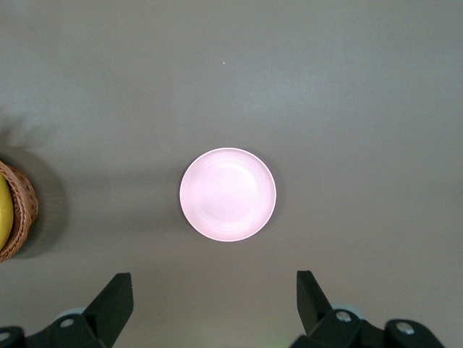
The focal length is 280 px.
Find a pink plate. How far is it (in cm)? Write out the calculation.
Position in the image: (227, 188)
Edges: (180, 194), (275, 194)
Size in pixels = 275 - 180 = 95 px
Actual size ≈ 19.6 cm
Depth = focal length · actual size / size in pixels = 280 · 19.6 / 95 = 57.8 cm
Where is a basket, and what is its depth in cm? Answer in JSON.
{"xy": [23, 193], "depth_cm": 52.9}
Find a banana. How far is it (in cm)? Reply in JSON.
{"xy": [5, 196], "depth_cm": 55.2}
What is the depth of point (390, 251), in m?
0.616
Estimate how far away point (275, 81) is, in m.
0.562
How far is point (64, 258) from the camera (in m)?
0.625
